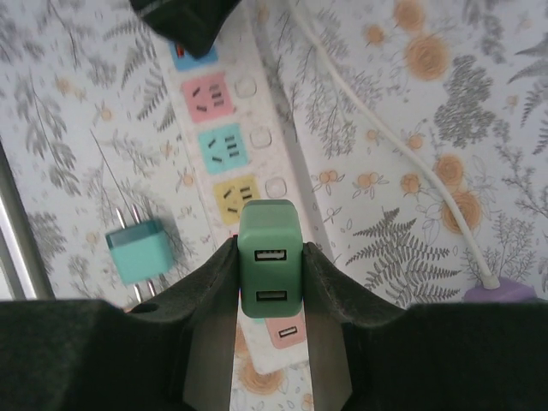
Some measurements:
The teal plug at (139, 250) sits 27 cm from the camera.
Subtracting the depth of the power strip at (224, 128) from that of the spot at (431, 297) gives 5 cm.
The teal plug at (139, 250) lies at a distance from the power strip at (224, 128) of about 12 cm.
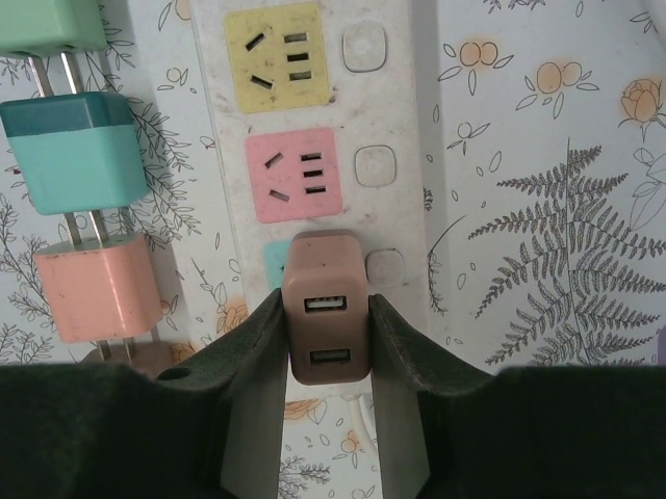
The power strip at (401, 114) sits 15 cm from the camera.
Subtracting the depth of the brown plug at (328, 272) from that of the spot at (437, 194) gives 7 cm.
The brown plug at (328, 272) lies at a distance from the spot at (514, 168) of about 12 cm.
